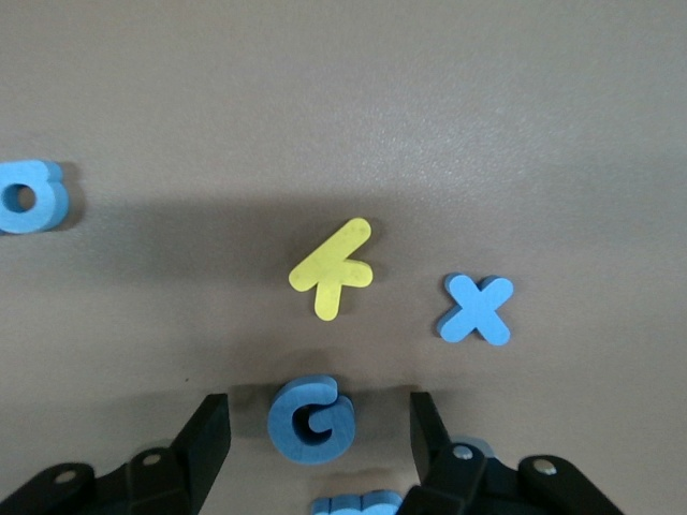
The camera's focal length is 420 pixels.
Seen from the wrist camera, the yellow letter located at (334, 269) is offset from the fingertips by 0.7 cm right.
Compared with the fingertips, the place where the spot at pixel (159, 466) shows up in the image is lower.
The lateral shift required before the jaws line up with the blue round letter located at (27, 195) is 10.0 cm left.
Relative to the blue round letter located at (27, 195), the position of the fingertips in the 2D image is lower.
